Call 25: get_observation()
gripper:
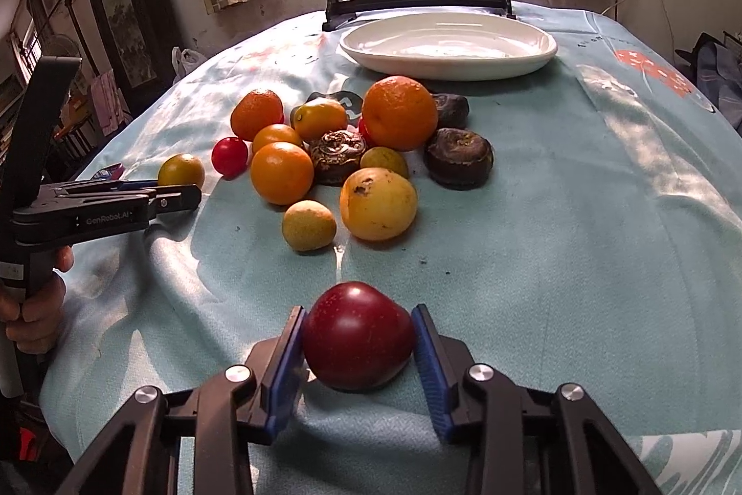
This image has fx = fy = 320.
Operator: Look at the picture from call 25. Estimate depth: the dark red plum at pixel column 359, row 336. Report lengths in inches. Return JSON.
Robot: {"estimate_in": 3.7}
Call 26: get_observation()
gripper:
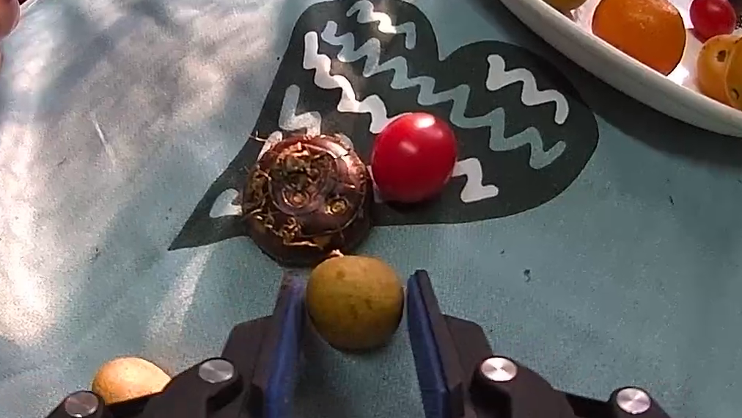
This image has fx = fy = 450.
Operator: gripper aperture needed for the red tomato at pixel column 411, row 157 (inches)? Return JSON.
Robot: {"estimate_in": 1.1}
